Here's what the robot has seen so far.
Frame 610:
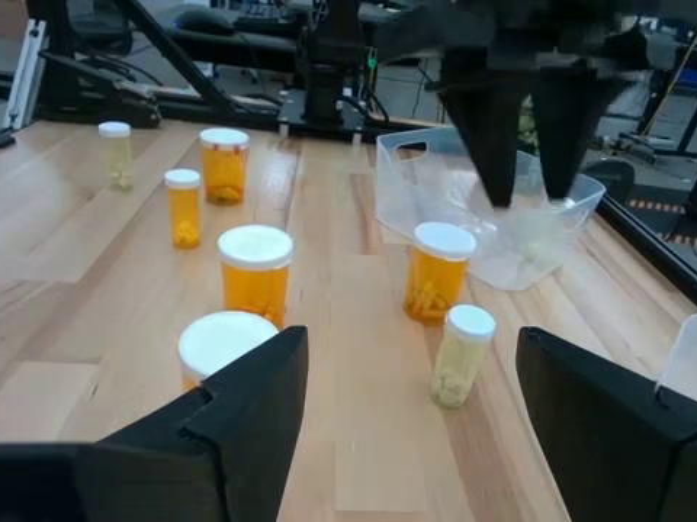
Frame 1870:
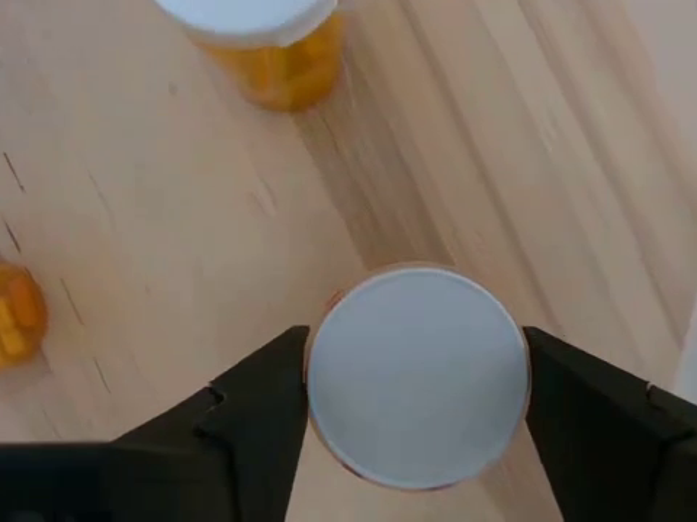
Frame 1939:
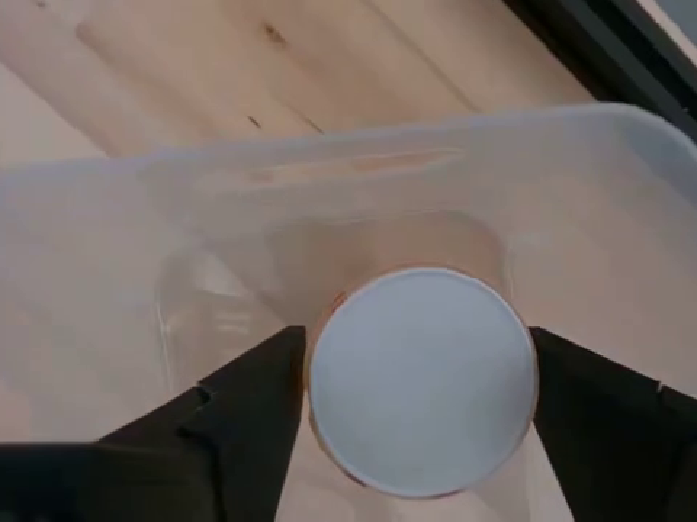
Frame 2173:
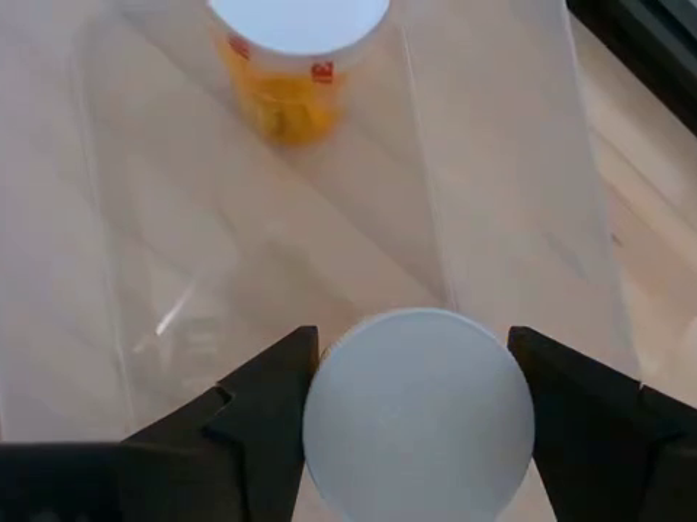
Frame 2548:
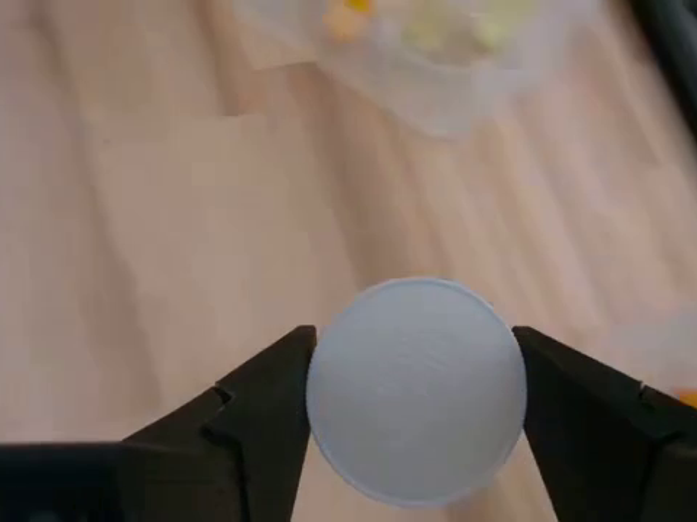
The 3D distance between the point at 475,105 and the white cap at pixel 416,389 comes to 24.0 cm.
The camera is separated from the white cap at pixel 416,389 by 9.3 cm.
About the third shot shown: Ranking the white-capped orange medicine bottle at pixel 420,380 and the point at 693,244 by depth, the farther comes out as the point at 693,244.
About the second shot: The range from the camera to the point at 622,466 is 6.4 cm.
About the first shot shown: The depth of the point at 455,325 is 26.5 cm.
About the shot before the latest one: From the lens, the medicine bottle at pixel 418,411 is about 8.7 cm away.
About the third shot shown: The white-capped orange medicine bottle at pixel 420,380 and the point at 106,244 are 11.7 cm apart.
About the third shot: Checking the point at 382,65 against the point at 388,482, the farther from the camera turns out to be the point at 382,65.
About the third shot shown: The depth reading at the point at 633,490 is 6.5 cm.
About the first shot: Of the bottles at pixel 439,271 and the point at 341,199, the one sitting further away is the point at 341,199.
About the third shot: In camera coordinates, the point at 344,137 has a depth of 16.1 cm.
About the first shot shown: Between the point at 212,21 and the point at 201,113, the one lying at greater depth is the point at 212,21.
